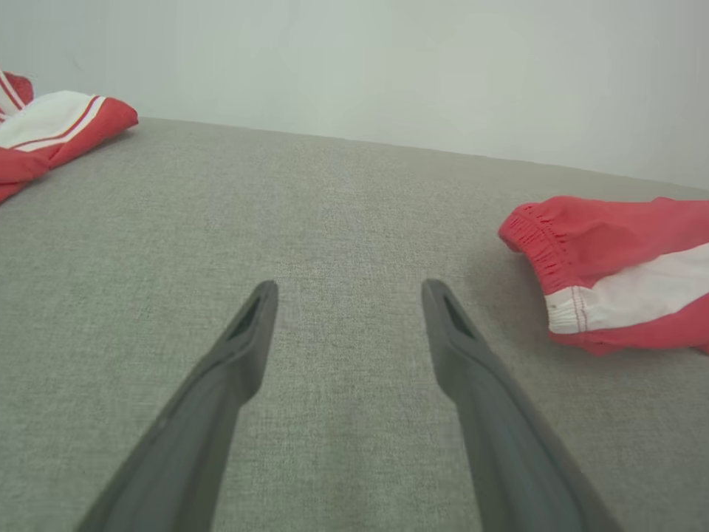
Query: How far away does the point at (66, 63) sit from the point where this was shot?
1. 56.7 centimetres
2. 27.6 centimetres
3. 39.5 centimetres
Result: 1
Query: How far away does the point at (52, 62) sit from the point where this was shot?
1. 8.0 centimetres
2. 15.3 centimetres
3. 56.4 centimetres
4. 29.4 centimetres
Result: 3
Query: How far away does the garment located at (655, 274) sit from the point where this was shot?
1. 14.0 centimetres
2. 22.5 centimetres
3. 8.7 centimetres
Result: 2
